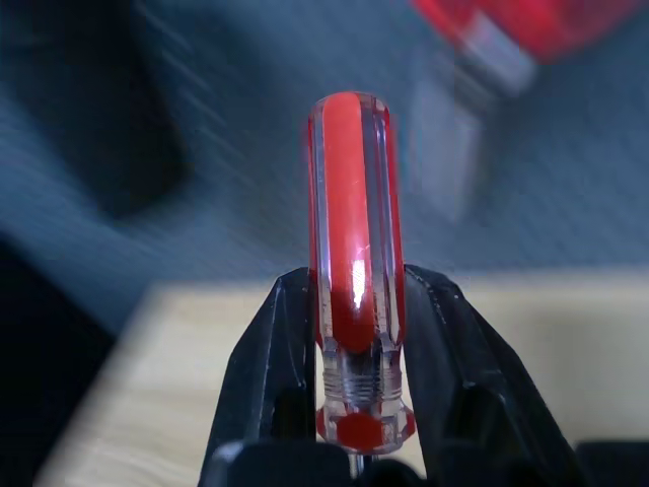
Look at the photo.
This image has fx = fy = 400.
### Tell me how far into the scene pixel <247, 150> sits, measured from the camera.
27.7 centimeters

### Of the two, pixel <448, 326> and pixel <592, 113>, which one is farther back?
Pixel <592, 113>

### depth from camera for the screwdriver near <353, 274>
9.0 centimeters

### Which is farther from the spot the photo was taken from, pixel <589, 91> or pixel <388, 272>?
Pixel <589, 91>

